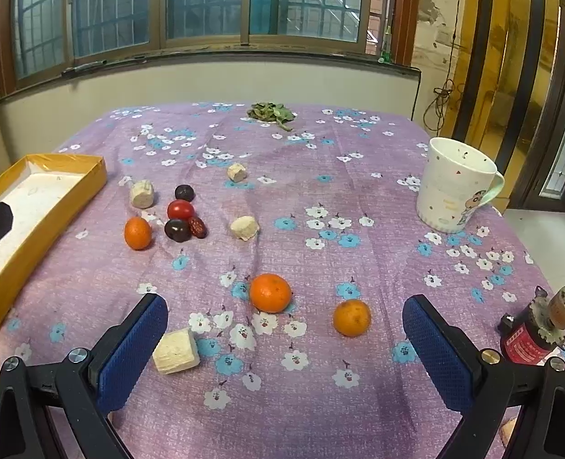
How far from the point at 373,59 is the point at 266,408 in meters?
1.455

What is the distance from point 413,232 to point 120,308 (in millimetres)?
342

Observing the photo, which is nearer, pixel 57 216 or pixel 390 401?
pixel 390 401

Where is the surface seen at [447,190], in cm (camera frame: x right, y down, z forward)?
(20.0, -4.5, 29.4)

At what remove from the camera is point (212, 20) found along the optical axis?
113.1cm

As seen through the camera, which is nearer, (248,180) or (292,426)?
(292,426)

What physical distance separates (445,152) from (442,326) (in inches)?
13.38

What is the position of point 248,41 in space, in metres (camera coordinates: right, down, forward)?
(-0.171, -0.938, 1.174)

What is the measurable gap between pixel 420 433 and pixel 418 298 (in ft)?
0.470

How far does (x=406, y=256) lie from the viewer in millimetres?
292

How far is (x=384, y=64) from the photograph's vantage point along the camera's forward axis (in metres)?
1.143

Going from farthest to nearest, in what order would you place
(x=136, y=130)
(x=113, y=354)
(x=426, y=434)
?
(x=136, y=130) > (x=426, y=434) > (x=113, y=354)

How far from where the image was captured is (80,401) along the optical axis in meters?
0.045

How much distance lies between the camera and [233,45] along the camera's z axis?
1.162m

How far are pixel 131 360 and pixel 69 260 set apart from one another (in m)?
0.270

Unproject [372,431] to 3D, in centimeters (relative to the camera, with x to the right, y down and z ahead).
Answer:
(6.3, 14.6, 15.5)

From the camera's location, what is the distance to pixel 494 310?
23.2 cm

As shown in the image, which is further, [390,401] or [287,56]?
[287,56]

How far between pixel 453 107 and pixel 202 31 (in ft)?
4.635

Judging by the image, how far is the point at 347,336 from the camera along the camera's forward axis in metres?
0.222

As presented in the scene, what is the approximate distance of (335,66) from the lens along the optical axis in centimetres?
117.1

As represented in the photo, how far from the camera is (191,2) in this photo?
41.42 inches

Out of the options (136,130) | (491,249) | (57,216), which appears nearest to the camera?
(57,216)
